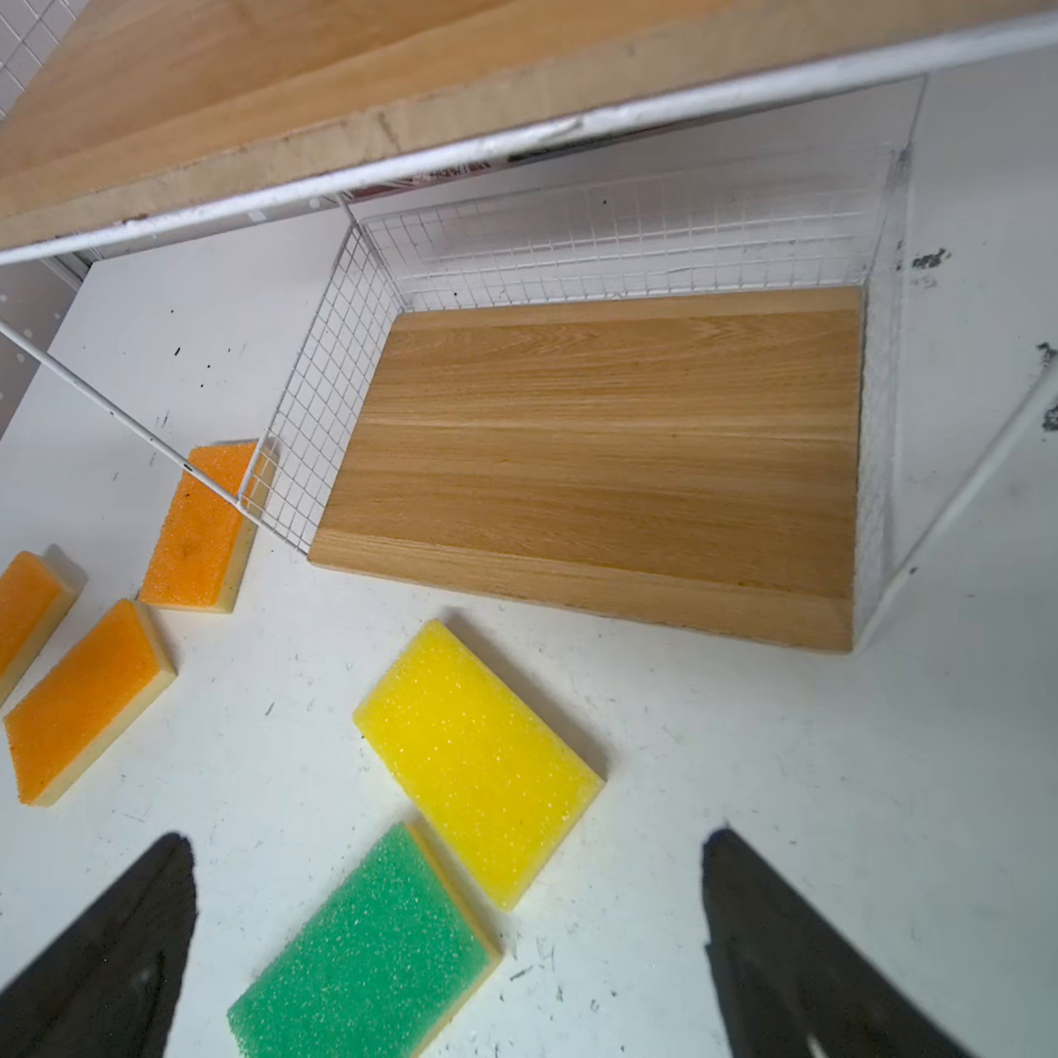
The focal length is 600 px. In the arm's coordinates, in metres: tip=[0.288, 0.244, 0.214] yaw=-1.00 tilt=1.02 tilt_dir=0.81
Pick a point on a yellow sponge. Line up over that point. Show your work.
Yellow sponge: at (479, 761)
Spot straight below the gripper: (609, 867)
Offset right in the image ≈ -0.053 m
Offset up in the image ≈ 0.042 m
Image right, in the arm's axes = (cos(yaw), sin(yaw)) = (cos(-1.00), sin(-1.00)) = (0.540, -0.841)
Image up, in the arm's axes = (-sin(yaw), cos(yaw)) = (0.841, 0.540)
Move = offset right × image right + offset up × image up = -0.053 × (0.540, -0.841) + 0.042 × (0.841, 0.540) = (0.007, 0.067) m
Goal = tip + move = (0.288, 0.244) + (0.007, 0.067) = (0.295, 0.311) m
Length of the move = √(0.007² + 0.067²) = 0.067 m
Already lined up (within 0.02 m)? 0.067 ≥ 0.02, so no
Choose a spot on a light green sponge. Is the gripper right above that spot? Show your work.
Light green sponge: at (364, 953)
Spot straight below the gripper: (609, 867)
Offset right in the image ≈ -0.109 m
Offset up in the image ≈ -0.031 m
Image right, in the arm's axes = (cos(yaw), sin(yaw)) = (cos(-1.00), sin(-1.00)) = (0.540, -0.841)
Image up, in the arm's axes = (-sin(yaw), cos(yaw)) = (0.841, 0.540)
Move = offset right × image right + offset up × image up = -0.109 × (0.540, -0.841) + (-0.031) × (0.841, 0.540) = (-0.085, 0.075) m
Goal = tip + move = (0.288, 0.244) + (-0.085, 0.075) = (0.203, 0.319) m
Length of the move = √((-0.085)² + 0.075²) = 0.113 m
Lined up (within 0.02 m)? 0.113 ≥ 0.02, so no
